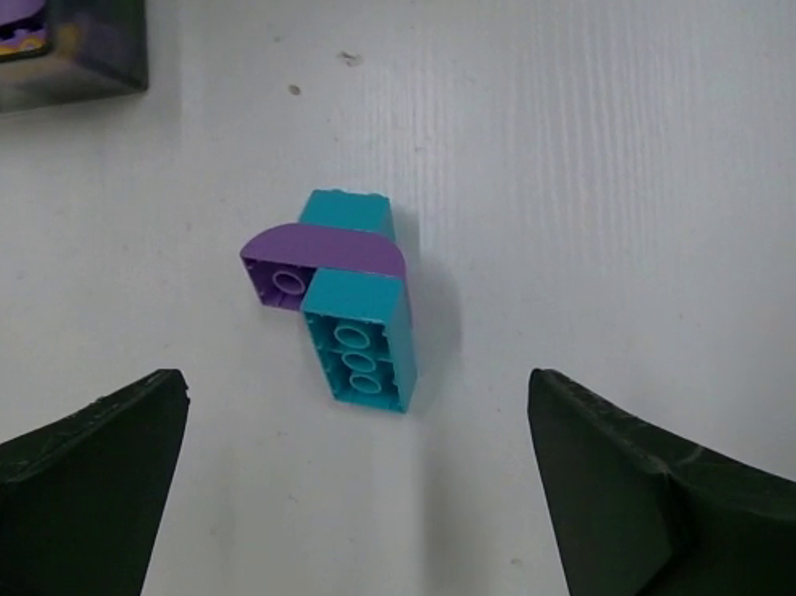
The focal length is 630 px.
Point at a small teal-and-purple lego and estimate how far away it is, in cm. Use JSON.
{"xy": [331, 266], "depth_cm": 22.1}
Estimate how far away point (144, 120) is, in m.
0.30
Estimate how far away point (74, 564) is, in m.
0.10
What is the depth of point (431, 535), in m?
0.27
